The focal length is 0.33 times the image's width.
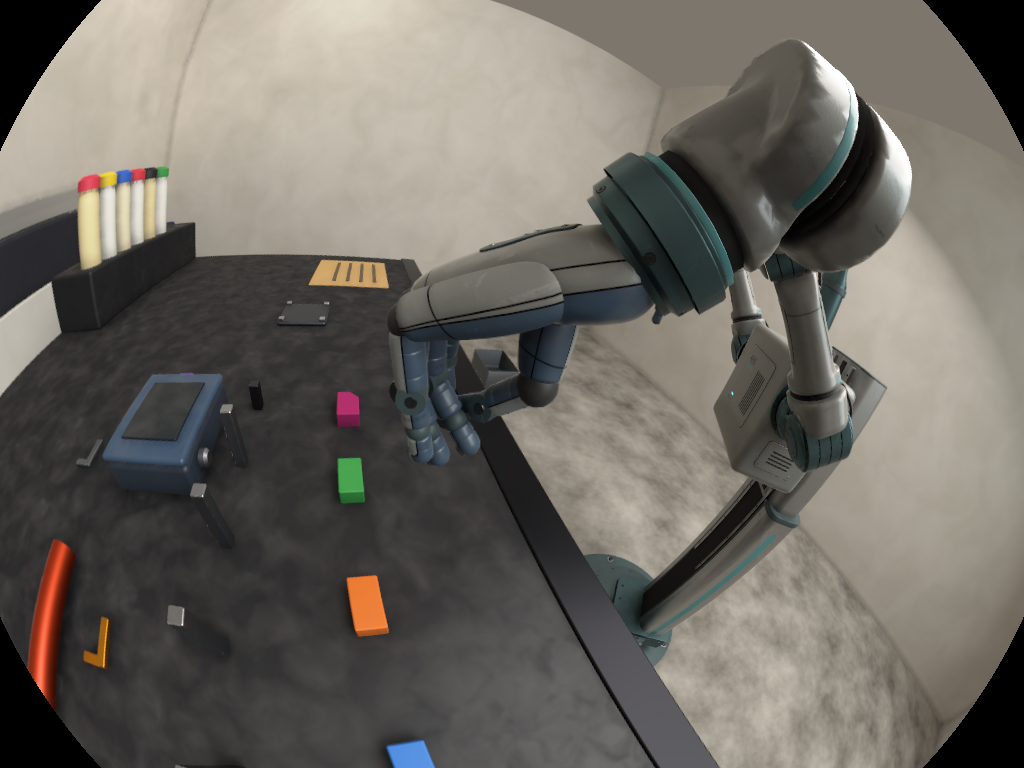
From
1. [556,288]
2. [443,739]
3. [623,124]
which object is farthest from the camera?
[623,124]

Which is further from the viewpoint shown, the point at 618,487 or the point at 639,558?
the point at 618,487

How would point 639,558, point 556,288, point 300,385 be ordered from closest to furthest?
point 556,288 → point 300,385 → point 639,558

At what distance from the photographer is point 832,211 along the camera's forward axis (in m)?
0.061

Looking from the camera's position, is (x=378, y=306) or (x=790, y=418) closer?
(x=790, y=418)

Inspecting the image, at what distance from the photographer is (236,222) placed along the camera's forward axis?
184.2 centimetres

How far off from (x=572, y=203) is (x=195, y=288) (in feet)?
10.068

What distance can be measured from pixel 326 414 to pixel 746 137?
0.540 metres

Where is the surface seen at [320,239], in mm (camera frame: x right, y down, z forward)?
(-1539, -1162, 2255)

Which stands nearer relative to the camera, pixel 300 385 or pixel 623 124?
pixel 300 385

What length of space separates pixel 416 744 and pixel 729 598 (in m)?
1.632

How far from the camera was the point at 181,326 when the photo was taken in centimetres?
51.7

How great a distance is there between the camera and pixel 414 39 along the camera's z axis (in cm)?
155.8

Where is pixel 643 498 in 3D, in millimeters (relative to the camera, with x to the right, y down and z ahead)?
(695, 605, 1631)

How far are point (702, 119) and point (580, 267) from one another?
6.8 cm

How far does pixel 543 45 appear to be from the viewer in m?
1.875

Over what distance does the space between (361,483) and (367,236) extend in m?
2.641

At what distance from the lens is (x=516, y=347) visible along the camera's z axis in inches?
112.42

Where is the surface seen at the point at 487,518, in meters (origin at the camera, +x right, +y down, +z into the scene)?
(-0.030, 0.162, 0.387)

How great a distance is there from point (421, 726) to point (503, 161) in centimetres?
315.8

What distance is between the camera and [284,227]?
206.4 cm

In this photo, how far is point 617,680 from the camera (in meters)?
0.229

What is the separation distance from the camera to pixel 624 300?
101 millimetres
